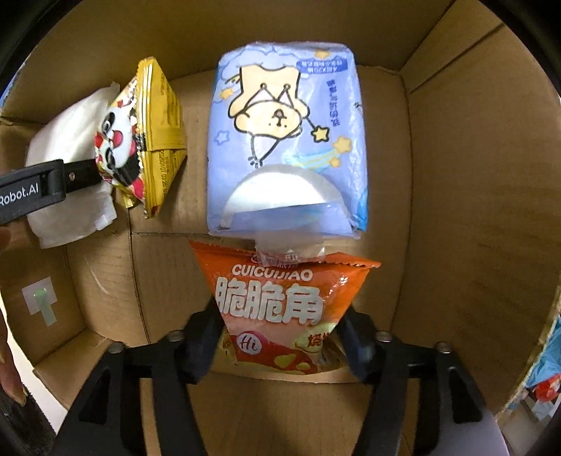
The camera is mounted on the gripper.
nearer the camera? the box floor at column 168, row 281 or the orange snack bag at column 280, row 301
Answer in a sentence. The orange snack bag is closest.
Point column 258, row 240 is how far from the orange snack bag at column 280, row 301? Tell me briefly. About 1.1in, straight-line.
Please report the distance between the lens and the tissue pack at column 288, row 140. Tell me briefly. 3.5in from the camera.
